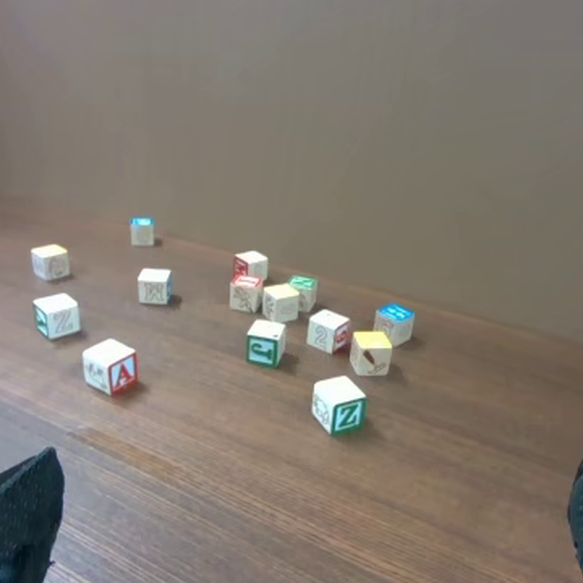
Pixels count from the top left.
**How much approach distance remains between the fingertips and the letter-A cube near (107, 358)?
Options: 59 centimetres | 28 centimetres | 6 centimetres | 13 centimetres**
28 centimetres

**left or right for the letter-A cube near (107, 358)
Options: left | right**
left

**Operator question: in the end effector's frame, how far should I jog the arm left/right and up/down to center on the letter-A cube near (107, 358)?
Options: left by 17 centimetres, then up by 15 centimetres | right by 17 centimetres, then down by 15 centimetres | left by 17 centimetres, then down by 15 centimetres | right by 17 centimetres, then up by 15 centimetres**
left by 17 centimetres, then down by 15 centimetres

